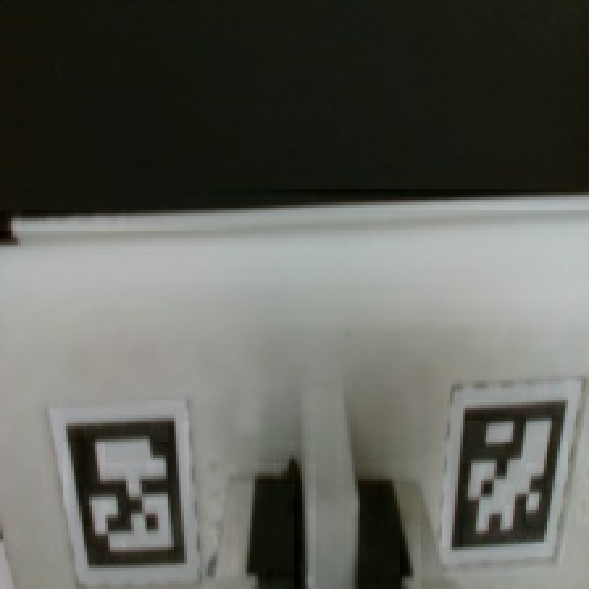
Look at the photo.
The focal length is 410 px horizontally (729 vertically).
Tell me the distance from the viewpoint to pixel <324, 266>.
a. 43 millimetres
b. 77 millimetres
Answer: b.
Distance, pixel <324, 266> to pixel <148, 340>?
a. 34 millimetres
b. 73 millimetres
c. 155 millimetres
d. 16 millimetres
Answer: a.
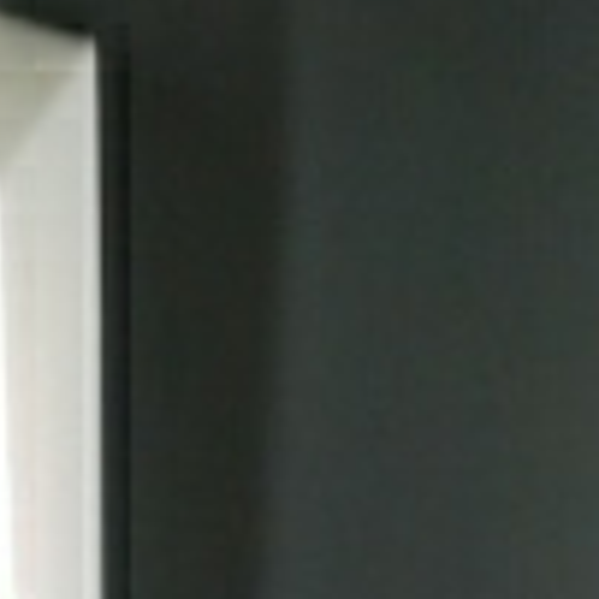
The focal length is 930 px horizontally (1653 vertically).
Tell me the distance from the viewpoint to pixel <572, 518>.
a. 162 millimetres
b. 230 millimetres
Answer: a.
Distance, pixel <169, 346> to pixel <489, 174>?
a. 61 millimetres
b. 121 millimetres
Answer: a.
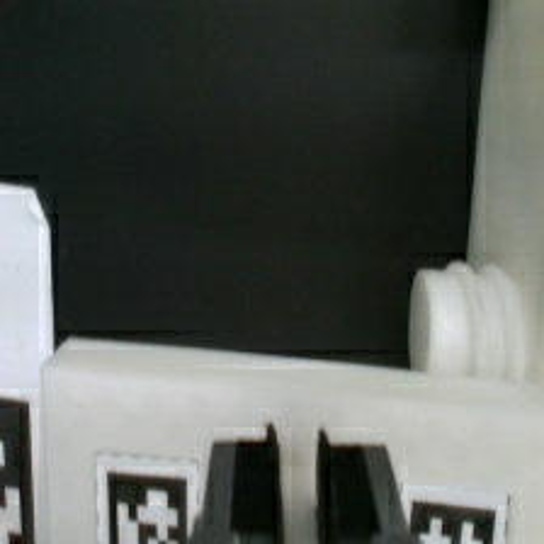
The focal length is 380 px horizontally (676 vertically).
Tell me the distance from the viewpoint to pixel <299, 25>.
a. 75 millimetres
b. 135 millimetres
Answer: b.
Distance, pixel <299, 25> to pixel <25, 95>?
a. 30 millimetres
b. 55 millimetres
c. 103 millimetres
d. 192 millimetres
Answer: c.
